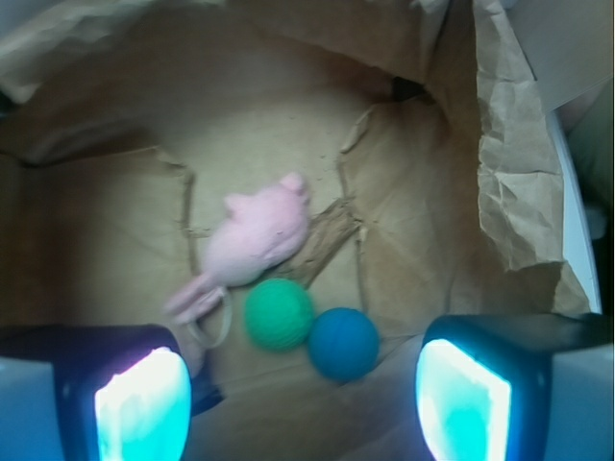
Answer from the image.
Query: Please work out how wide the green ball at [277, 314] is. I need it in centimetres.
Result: 3.8 centimetres
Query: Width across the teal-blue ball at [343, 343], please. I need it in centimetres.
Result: 4.0 centimetres
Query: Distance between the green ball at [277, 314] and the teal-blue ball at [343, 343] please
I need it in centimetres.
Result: 3.8 centimetres
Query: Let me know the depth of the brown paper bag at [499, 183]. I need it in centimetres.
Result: 11.3 centimetres
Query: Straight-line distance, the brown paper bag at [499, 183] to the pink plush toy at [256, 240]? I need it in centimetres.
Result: 10.9 centimetres
